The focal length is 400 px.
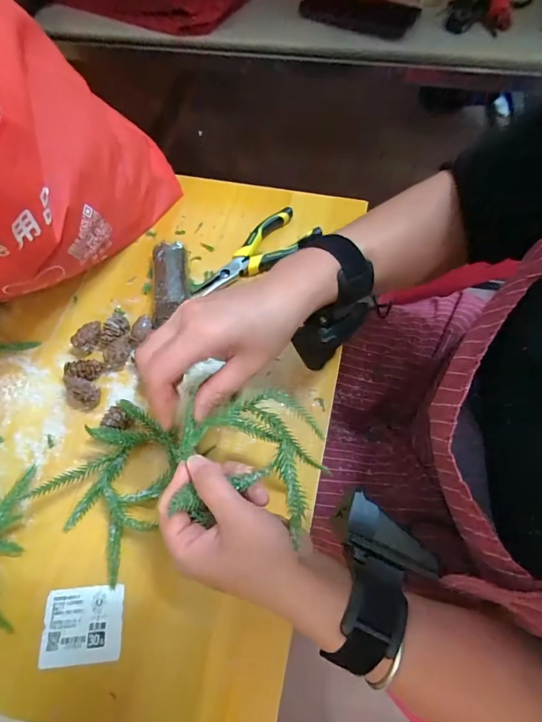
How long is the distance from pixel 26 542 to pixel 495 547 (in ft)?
1.129

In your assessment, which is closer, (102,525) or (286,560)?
(286,560)

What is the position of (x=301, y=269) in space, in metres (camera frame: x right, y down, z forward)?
(0.022, -0.065, 0.285)

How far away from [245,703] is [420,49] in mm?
800

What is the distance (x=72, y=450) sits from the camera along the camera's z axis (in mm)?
362

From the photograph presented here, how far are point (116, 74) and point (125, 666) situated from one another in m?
0.820

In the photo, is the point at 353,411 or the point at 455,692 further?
the point at 353,411

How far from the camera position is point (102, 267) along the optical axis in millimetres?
460

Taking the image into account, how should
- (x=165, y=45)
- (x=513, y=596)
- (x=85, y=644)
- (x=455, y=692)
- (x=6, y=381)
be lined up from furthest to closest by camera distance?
1. (x=165, y=45)
2. (x=6, y=381)
3. (x=85, y=644)
4. (x=455, y=692)
5. (x=513, y=596)

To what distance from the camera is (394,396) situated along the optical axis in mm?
445

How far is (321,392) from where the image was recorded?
14.81 inches

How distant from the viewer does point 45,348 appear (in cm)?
41.3

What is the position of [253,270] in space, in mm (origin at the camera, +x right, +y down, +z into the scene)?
(-20, -101, 444)

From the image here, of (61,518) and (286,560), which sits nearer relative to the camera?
(286,560)

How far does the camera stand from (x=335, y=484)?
1.242 ft

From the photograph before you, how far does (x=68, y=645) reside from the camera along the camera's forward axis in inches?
11.54

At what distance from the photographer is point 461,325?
44.9 cm

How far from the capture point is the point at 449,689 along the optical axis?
231 millimetres

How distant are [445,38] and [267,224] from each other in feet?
1.378

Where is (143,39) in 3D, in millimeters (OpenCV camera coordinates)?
(-197, -497, 615)

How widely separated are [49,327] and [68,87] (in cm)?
23.2

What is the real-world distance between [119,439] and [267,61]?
0.597 metres

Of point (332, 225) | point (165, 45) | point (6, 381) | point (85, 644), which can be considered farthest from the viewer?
point (165, 45)
